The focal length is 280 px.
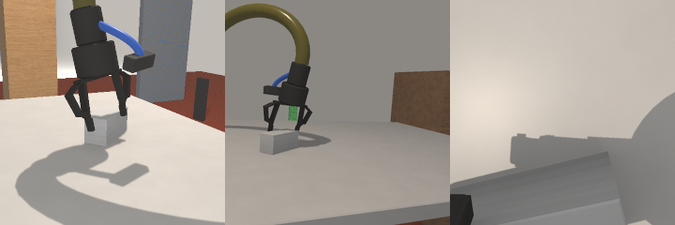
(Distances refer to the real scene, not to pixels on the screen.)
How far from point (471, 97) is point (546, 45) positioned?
4.9cm

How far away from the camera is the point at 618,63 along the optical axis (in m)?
0.142

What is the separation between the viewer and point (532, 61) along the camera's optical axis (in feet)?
0.476

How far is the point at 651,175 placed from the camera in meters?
0.153

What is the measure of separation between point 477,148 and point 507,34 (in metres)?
0.065

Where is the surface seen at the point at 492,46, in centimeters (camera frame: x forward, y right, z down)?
(14.5, -3.6, -3.4)

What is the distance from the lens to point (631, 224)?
6.31 inches

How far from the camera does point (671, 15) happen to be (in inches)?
5.37

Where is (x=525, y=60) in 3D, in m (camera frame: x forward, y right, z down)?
(0.145, -0.019, -0.027)

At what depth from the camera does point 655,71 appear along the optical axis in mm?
142

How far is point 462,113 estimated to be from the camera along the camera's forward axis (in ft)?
0.503

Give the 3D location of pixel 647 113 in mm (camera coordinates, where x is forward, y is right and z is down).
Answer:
(147, 44, 0)

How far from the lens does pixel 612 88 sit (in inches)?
5.72

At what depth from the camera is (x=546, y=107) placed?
149 mm
